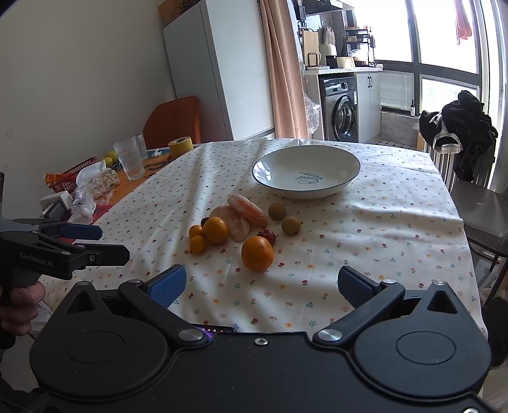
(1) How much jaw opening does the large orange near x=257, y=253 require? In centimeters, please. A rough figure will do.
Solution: I'd estimate 4 cm.
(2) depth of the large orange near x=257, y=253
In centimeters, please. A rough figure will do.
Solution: I'd estimate 27 cm.
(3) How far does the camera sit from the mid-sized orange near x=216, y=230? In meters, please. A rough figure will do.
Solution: 0.33 m from the camera.
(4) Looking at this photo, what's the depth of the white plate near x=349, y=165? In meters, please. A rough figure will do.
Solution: 0.43 m, roughly.
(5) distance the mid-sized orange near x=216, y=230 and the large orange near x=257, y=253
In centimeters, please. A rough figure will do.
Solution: I get 8 cm.
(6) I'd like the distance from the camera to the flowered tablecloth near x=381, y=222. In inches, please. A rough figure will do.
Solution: Close to 13 in.
